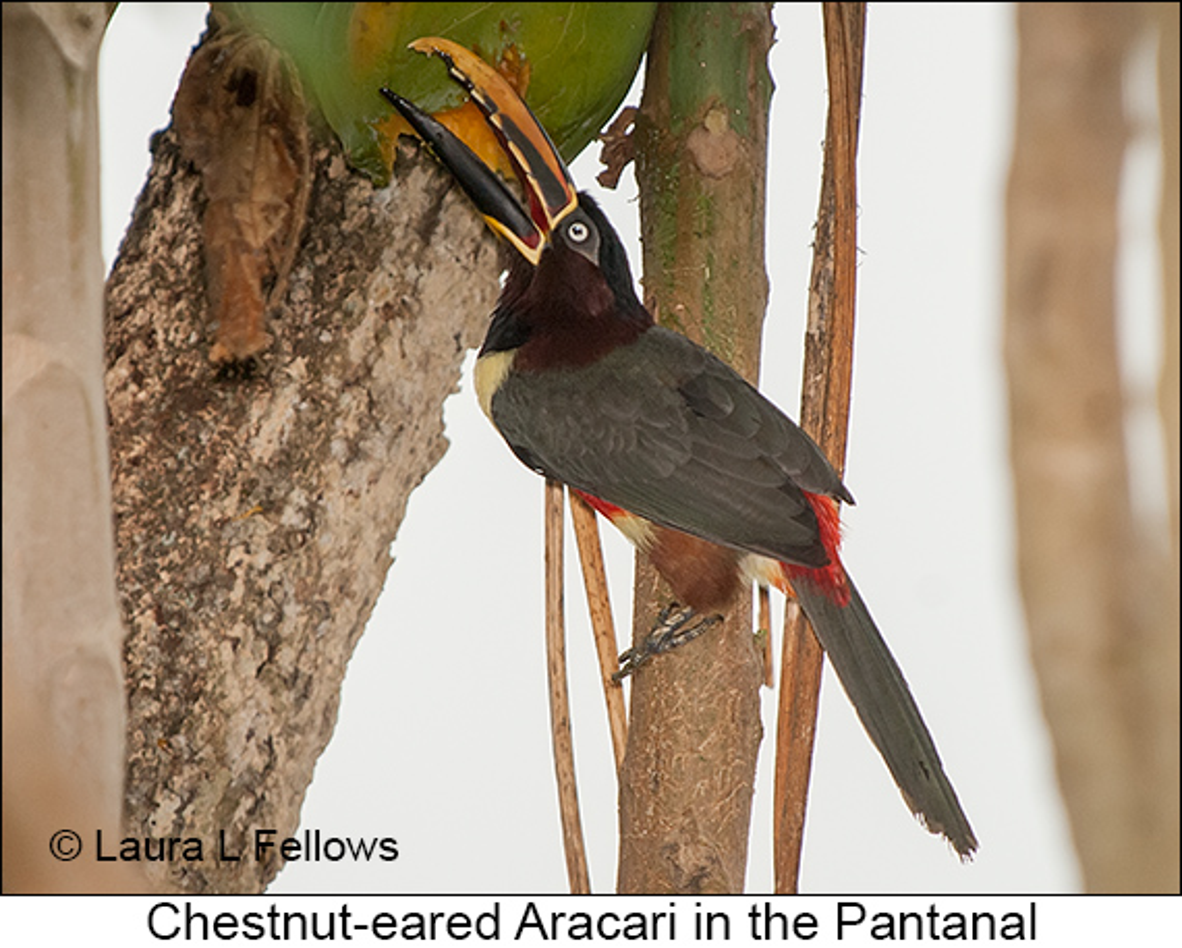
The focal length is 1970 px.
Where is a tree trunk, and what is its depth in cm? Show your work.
Location: (268, 486)
Endpoints: (181, 884), (336, 150)
Apparent span = √((336 - 181)² + (884 - 150)²) = 750 px
Actual span ≈ 31.3 cm
Depth = focal length × actual span / apparent span = 1970 × 31.3 / 750 = 82.2 cm
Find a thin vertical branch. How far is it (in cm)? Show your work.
Location: (558, 695)
Endpoints: (546, 484), (575, 890)
Apparent span = √((575 - 546)² + (890 - 484)²) = 407 px
Actual span ≈ 16.5 cm
Depth = focal length × actual span / apparent span = 1970 × 16.5 / 407 = 79.9 cm
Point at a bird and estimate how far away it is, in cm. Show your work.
Location: (666, 430)
Endpoints: (411, 44), (971, 853)
Apparent span = √((971 - 411)² + (853 - 44)²) = 984 px
Actual span ≈ 40.4 cm
Depth = focal length × actual span / apparent span = 1970 × 40.4 / 984 = 80.9 cm
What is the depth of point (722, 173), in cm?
81.2
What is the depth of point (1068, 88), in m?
0.753
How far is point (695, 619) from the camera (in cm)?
86.1
